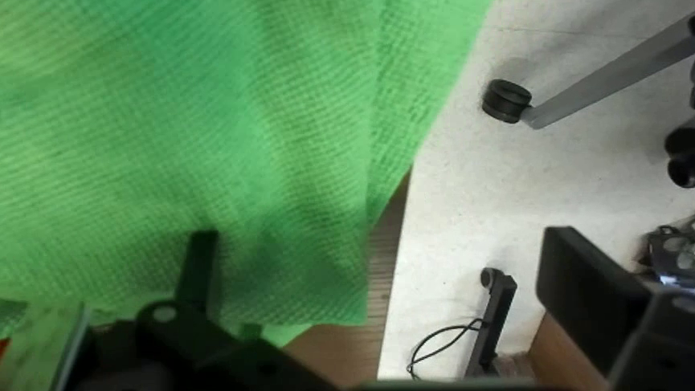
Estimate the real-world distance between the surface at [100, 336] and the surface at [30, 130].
I get 2.2 in.
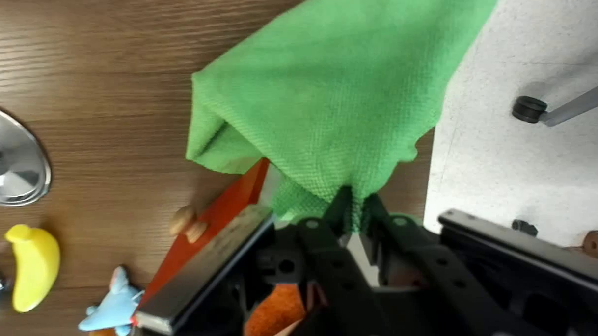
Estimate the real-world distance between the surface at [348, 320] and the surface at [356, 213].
I get 3.2 in.
